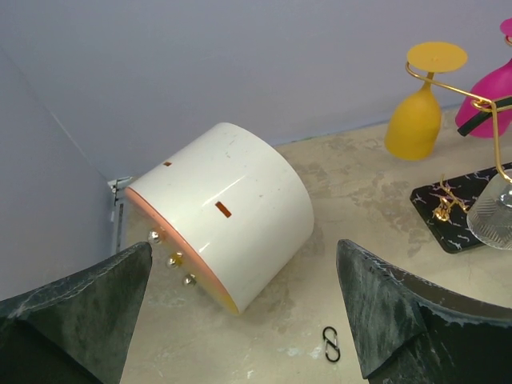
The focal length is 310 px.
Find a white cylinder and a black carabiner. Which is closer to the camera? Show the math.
White cylinder: pixel (230, 203), depth ≈ 37.0 cm
Black carabiner: pixel (330, 343), depth ≈ 48.3 cm
Compare the depths: 37.0 < 48.3
Answer: white cylinder
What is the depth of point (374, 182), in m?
0.655
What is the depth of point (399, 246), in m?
0.567
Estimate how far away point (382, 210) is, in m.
0.613
